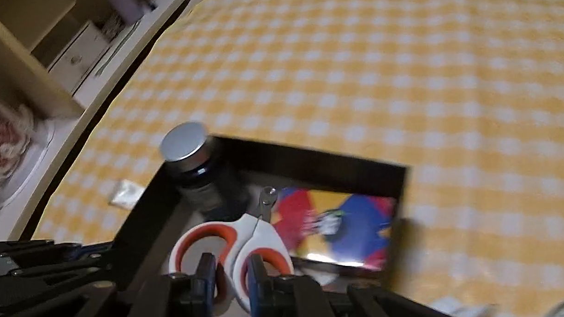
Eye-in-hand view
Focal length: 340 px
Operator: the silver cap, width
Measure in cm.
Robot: roughly 4.0 cm
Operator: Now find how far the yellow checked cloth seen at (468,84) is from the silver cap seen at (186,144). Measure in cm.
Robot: roughly 29.4 cm
